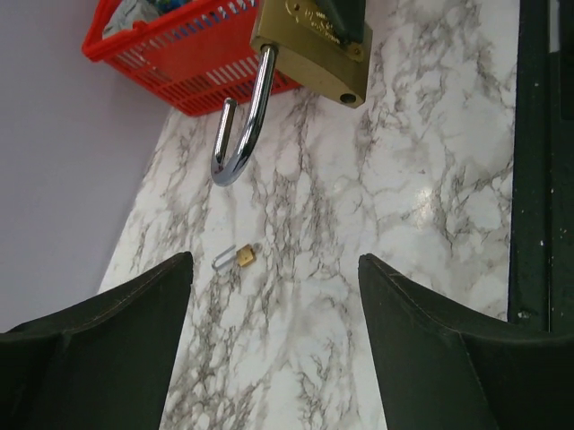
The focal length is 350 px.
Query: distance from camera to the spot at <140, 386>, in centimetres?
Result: about 10 cm
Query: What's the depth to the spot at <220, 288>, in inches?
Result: about 22 in
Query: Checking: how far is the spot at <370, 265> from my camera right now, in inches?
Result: about 5 in
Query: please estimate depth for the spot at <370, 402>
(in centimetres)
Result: about 41 cm
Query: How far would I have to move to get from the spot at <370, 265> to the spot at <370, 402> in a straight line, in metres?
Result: about 0.34 m
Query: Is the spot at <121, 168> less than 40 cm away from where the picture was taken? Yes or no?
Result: no
